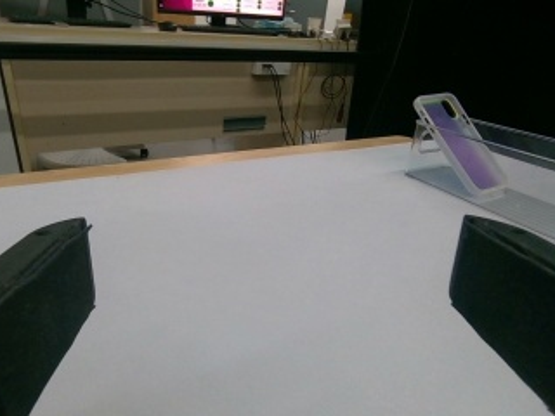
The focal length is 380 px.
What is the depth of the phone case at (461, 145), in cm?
48.8
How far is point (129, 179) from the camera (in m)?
0.436
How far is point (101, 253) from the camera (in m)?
0.296
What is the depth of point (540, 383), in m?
0.072
